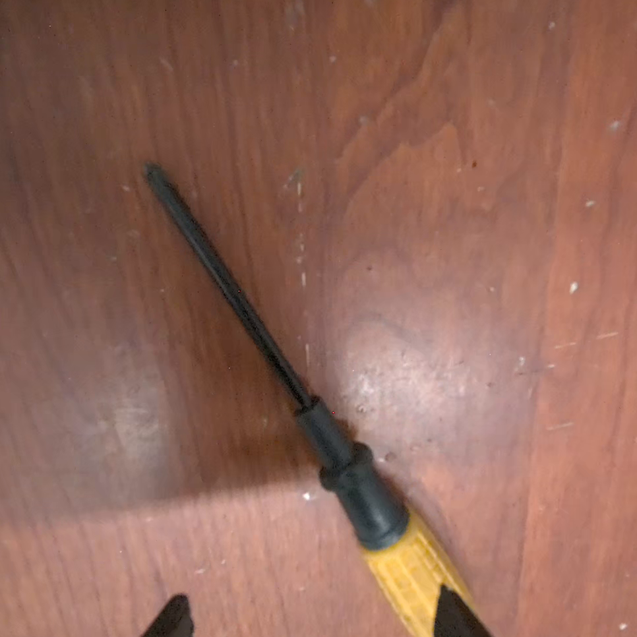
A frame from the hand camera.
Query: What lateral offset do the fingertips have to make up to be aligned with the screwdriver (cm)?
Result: Looks like 2.3 cm to the right.
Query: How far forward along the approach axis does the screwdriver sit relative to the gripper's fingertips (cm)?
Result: Roughly 2.4 cm ahead of the tips.
